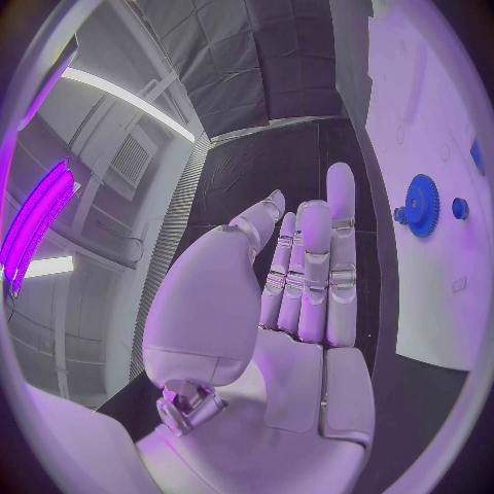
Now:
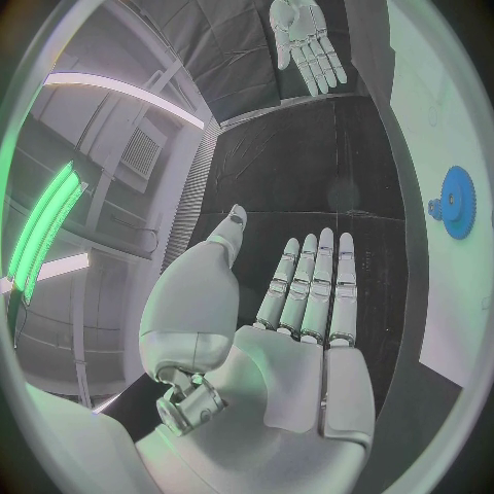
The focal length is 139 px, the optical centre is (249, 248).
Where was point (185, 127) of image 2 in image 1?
[176, 138]
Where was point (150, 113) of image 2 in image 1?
[143, 121]
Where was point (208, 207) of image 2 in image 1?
[195, 219]
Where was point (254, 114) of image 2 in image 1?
[244, 132]
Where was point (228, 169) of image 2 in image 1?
[217, 183]
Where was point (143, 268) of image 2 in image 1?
[127, 277]
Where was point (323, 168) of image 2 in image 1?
[306, 185]
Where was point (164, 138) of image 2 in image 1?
[154, 147]
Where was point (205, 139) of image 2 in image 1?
[195, 152]
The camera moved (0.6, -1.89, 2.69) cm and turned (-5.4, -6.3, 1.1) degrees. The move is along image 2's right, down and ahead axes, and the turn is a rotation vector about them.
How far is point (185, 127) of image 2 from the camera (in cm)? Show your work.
In image 1: (176, 138)
Lens distortion: too large to triangulate
Depth by eye ≈ 178.3 cm
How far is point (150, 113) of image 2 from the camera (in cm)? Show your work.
In image 1: (143, 121)
Lens distortion: too large to triangulate
Depth by eye ≈ 141.6 cm
